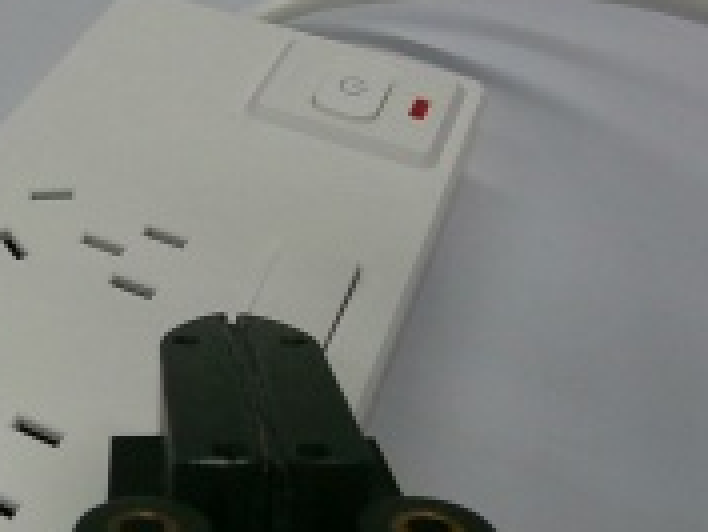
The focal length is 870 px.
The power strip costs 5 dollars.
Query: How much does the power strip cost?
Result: The power strip costs 5 dollars.
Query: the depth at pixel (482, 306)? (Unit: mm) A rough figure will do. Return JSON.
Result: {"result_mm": 185}
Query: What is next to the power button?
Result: a small red indicator
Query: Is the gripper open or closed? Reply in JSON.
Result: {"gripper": "closed"}
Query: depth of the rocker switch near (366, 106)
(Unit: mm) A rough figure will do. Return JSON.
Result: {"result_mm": 178}
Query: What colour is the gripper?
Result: The gripper is black.
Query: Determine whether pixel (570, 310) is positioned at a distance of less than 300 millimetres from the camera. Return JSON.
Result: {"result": true}
